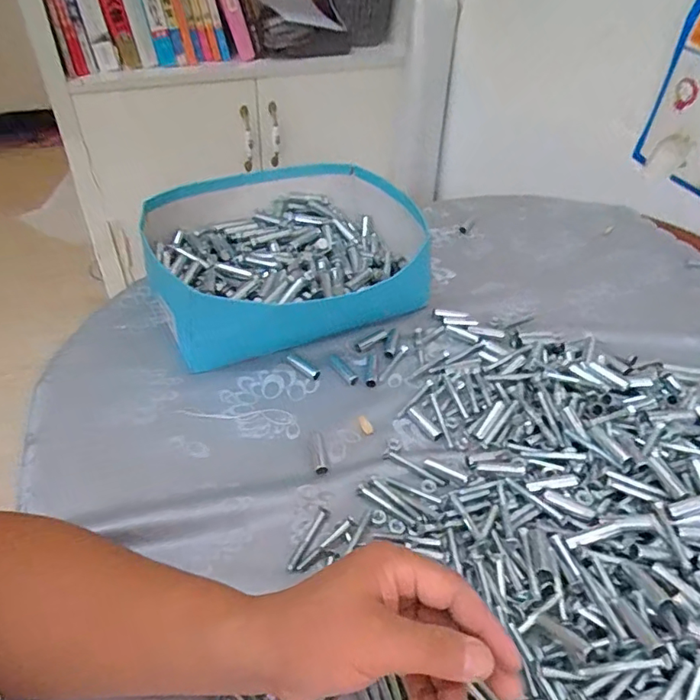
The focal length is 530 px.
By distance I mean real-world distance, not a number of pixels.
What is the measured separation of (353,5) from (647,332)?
1.099 meters

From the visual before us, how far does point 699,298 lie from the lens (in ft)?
2.170

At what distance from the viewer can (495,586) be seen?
373 mm

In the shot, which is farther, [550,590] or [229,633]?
[550,590]

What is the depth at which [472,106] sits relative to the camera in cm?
129.4

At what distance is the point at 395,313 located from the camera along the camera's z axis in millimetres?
604

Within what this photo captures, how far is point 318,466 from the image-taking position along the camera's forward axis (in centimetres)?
44.7

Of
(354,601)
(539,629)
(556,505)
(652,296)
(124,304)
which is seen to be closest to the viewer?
(354,601)

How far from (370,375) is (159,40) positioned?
920 millimetres

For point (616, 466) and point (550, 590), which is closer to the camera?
point (550, 590)

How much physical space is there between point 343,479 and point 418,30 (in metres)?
1.102

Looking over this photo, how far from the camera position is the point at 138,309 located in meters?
0.589

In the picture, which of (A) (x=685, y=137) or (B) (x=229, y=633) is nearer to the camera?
(B) (x=229, y=633)

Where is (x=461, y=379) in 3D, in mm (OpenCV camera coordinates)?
(110, 30, 531)

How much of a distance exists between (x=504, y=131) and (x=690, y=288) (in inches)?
29.69

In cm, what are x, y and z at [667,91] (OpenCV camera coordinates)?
(44.6, -36.1, 78.5)

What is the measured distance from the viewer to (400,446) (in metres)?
0.473

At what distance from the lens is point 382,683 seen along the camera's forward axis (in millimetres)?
326

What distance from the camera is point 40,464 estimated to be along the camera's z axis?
0.442m

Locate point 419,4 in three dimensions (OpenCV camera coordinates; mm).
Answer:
(146, -730, 1186)

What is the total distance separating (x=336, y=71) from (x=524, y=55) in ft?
1.315

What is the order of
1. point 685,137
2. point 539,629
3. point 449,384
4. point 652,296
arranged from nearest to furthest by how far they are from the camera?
point 539,629, point 449,384, point 652,296, point 685,137

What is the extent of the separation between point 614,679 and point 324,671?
19.3 cm
